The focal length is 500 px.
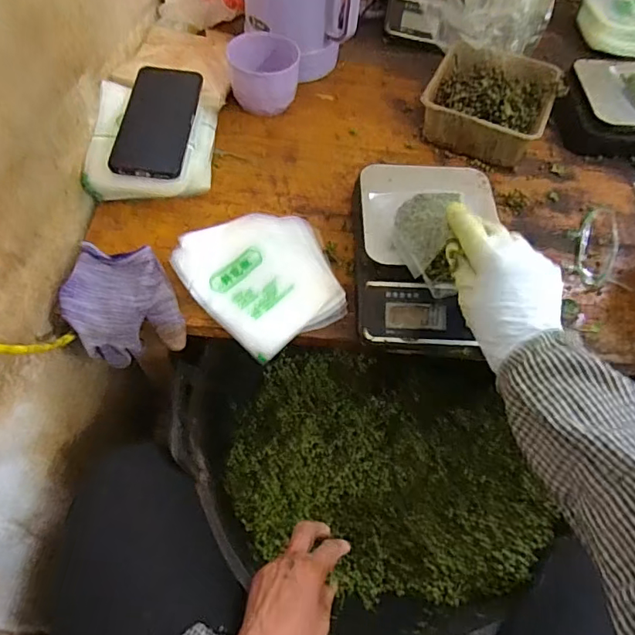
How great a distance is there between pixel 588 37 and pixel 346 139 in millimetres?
488

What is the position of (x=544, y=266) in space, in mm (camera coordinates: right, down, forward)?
(179, -41, 398)

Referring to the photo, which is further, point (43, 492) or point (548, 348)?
point (43, 492)

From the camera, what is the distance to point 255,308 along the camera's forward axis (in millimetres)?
501

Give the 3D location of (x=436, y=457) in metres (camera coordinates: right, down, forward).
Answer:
(0.157, 0.184, 0.661)

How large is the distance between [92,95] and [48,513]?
18.20 inches

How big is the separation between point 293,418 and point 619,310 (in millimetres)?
404

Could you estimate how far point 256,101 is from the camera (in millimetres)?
670

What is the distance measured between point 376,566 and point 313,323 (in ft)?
1.060

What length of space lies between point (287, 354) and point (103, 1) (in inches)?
19.71

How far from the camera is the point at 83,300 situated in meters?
0.500

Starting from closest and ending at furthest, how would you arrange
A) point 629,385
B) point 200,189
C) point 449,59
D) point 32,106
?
point 629,385, point 32,106, point 200,189, point 449,59

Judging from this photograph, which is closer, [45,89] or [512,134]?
[45,89]

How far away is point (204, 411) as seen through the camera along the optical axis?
1.999 ft

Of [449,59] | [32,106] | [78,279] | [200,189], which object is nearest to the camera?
[32,106]

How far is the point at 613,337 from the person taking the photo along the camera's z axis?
0.515 meters

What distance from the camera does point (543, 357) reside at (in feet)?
1.134

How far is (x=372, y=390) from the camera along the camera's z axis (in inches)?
30.22

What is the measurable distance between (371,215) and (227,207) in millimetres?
179

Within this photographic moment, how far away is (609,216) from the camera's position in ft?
1.978

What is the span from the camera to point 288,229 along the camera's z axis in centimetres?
56.0

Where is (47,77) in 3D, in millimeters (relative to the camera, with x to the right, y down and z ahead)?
(-246, -219, 460)

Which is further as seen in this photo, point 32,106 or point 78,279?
point 78,279
